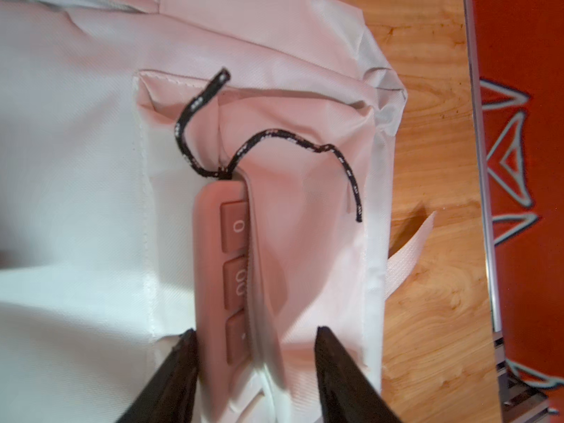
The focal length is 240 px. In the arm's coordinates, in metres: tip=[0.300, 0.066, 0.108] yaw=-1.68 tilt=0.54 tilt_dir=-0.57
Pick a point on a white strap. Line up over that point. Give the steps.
White strap: at (404, 260)
Going straight down, the gripper lands at: (226, 276)
Gap right in the picture ~ 0.174 m
Gap up in the picture ~ 0.000 m
Picture right, in the arm's axes = (cos(yaw), sin(yaw)) = (cos(-1.68), sin(-1.68)) = (-0.109, -0.994)
Picture up, in the arm's axes = (-sin(yaw), cos(yaw)) = (0.994, -0.109)
Move = gap right * picture right + gap up * picture up = 0.174 * (-0.109, -0.994) + 0.000 * (0.994, -0.109) = (-0.019, -0.173) m
Target = tip + move = (0.300, 0.066) + (-0.019, -0.173) = (0.281, -0.107) m
Distance to move = sqrt((-0.019)**2 + (-0.173)**2) = 0.174 m
Lined up before moving (within 0.02 m)? 0.174 >= 0.02, so no
